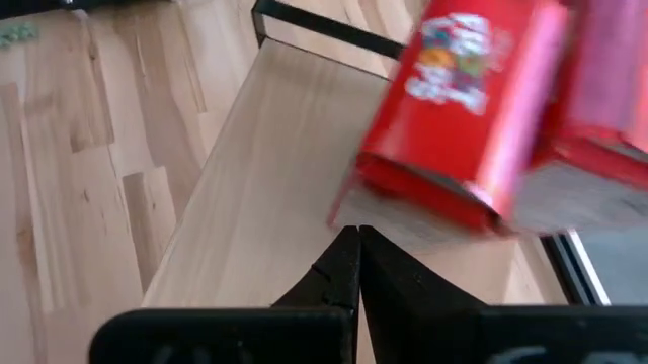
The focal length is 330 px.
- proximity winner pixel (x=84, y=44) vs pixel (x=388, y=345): Pixel (x=388, y=345).
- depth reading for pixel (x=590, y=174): 9 cm.
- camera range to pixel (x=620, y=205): 10 cm.
